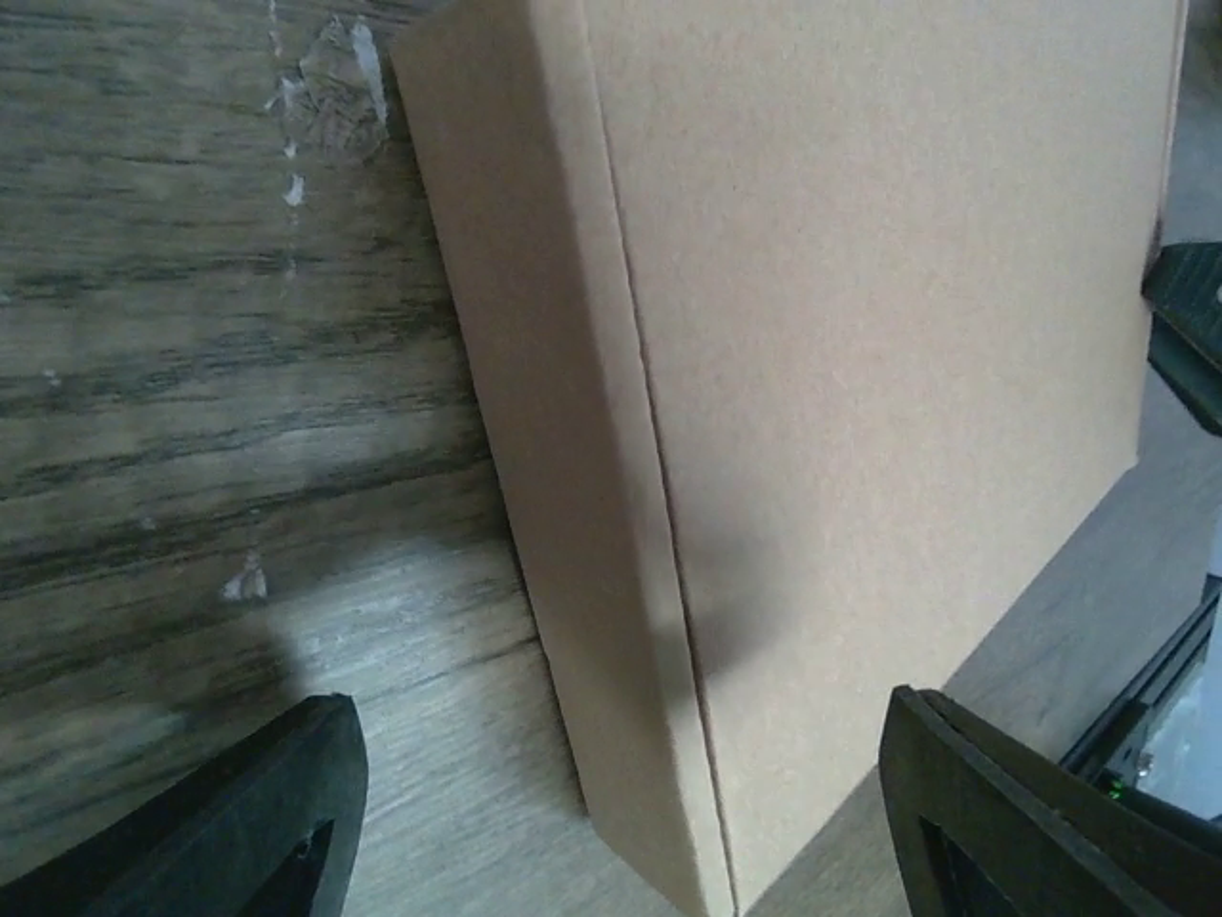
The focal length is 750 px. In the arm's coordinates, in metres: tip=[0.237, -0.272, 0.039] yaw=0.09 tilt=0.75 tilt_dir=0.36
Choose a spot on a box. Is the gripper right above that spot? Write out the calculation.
Box: pixel (795, 262)
Spot straight below the gripper: (485, 647)
Error right in the image ≈ 0.029 m
Error up in the image ≈ 0.059 m
Image right, in the arm's axes = (cos(yaw), sin(yaw)) = (cos(0.09), sin(0.09)) = (0.996, 0.090)
Image up, in the arm's axes = (-sin(yaw), cos(yaw)) = (-0.090, 0.996)
Move = error right × image right + error up × image up = 0.029 × (0.996, 0.090) + 0.059 × (-0.090, 0.996) = (0.024, 0.061) m
New position = tip + move = (0.237, -0.272) + (0.024, 0.061) = (0.261, -0.211) m
Length of the move = √(0.024² + 0.061²) = 0.066 m
Lined up (within 0.02 m)? 0.066 ≥ 0.02, so no
